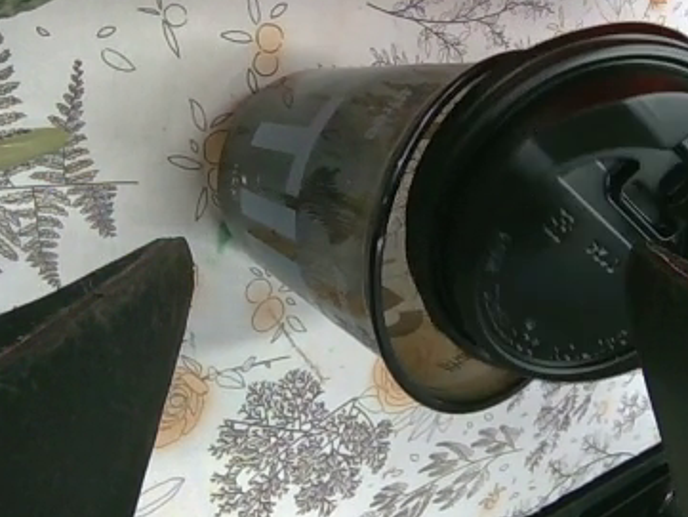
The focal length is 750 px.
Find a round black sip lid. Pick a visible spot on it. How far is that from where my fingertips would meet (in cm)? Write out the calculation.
Where the fingertips would meet: at (408, 259), depth ≈ 14.9 cm
Round black sip lid: at (607, 144), depth ≈ 15.0 cm
Ahead = object depth − fingertip depth = 15.0 − 14.9 = 0.1 cm
Right of the fingertips ≈ 4.0 cm
Down from the fingertips ≈ -2.3 cm
Distance = √(ahead² + right² + down²) = √(0.1² + 4.0² + (-2.3)²) = 4.6 cm
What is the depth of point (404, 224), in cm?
15.6
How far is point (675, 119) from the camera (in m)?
0.15
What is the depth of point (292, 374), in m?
0.26
